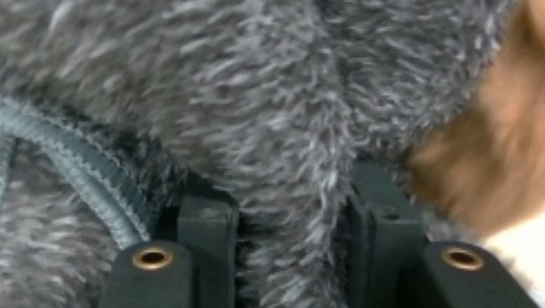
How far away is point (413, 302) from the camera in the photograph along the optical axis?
74mm

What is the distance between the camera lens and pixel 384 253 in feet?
0.25

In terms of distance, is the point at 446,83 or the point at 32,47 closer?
the point at 32,47

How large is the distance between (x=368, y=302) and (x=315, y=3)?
4.9cm

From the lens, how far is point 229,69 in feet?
0.23

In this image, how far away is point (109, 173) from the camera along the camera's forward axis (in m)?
0.08

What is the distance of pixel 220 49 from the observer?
70 mm

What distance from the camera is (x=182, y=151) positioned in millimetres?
76

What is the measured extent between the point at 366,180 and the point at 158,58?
41 millimetres

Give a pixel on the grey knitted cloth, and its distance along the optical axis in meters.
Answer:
(233, 52), 0.070 meters

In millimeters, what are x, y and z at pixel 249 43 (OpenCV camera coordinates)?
(-4, -16, 71)

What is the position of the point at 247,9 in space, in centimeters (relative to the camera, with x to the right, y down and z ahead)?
(-0.4, -2.1, 7.0)

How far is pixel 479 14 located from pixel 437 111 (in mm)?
19

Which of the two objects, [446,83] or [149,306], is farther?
[446,83]

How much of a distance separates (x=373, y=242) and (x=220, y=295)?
0.03 metres

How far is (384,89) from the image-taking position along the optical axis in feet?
0.29

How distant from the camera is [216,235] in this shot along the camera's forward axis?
0.07 m
